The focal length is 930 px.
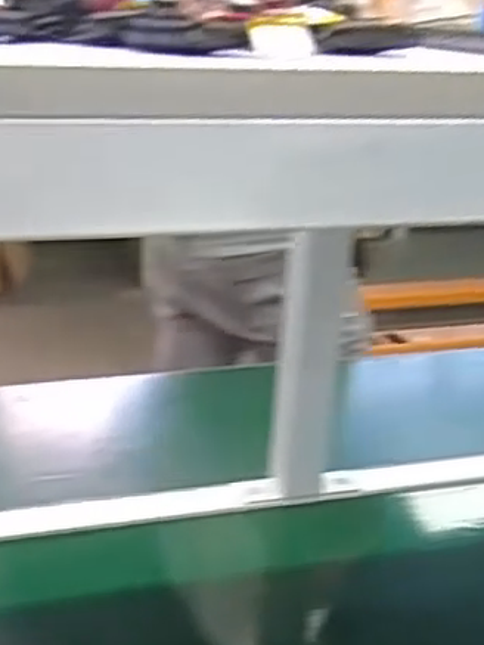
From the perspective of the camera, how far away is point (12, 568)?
80.4 centimetres

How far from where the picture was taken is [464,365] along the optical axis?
131.9 cm

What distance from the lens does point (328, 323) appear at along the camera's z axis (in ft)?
2.69

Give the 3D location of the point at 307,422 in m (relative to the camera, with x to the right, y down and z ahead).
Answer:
(0.059, 0.091, 0.847)

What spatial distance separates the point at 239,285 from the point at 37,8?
34.87 inches

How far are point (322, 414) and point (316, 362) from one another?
50 millimetres

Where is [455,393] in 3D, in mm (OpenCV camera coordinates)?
(295, 101, 1332)

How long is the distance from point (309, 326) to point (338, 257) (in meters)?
0.07

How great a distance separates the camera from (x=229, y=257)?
1.25 m

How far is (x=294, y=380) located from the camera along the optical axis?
2.737 feet

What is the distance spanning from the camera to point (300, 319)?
820 millimetres

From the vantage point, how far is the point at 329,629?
1.38 metres

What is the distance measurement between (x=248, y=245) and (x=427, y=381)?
1.074 feet

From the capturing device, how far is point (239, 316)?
4.225ft

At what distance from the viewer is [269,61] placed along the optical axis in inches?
13.49

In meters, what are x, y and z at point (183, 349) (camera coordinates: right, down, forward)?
(-0.092, 0.042, 1.456)
